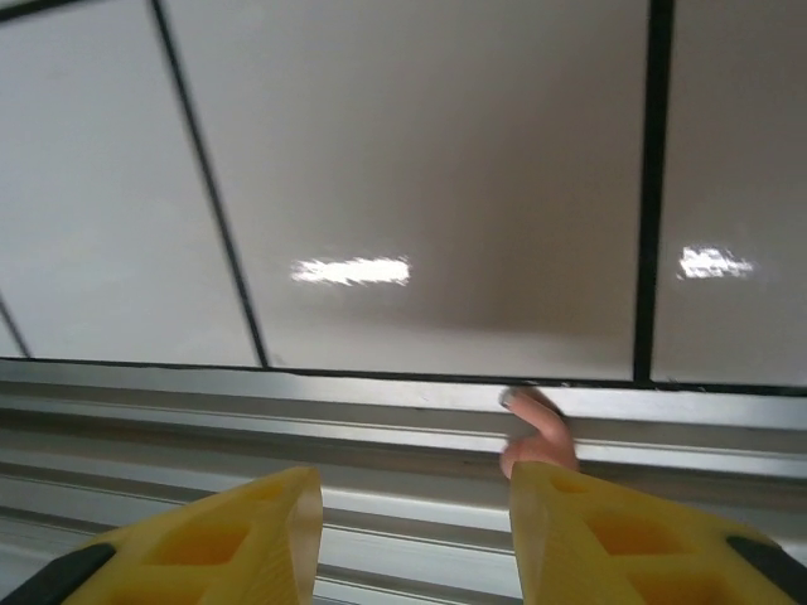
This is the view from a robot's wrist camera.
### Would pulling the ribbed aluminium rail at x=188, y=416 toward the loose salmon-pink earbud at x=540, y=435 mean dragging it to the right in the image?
yes

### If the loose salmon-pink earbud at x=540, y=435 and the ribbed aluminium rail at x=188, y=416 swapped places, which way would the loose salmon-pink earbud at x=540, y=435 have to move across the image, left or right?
left

